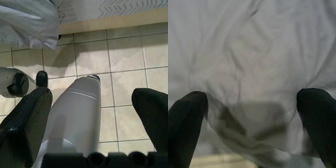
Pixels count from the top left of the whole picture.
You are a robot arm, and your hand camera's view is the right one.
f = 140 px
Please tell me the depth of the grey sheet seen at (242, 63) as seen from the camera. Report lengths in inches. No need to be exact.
about 4 in
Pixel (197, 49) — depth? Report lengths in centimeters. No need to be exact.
about 10 cm
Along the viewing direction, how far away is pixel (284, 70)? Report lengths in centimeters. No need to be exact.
about 10 cm
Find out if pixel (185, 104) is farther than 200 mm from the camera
no
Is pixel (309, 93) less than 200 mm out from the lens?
yes
